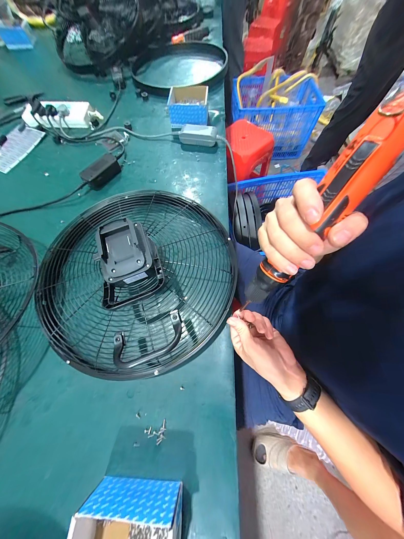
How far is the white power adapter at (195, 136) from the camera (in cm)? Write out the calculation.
Endpoints: (178, 135), (216, 139)
Actual span ≈ 13.3 cm
Span in the image = sqrt((216 - 178)^2 + (139 - 135)^2) = 38 px
Focal length ≈ 170 px
Depth = focal length * actual span / span in the image = 170 * 13.3 / 38 = 59.5 cm
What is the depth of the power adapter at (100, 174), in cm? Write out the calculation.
Endpoints: (84, 183), (116, 159)
Actual span ≈ 12.7 cm
Span in the image = sqrt((116 - 84)^2 + (183 - 159)^2) = 40 px
Depth = focal length * actual span / span in the image = 170 * 12.7 / 40 = 54.0 cm
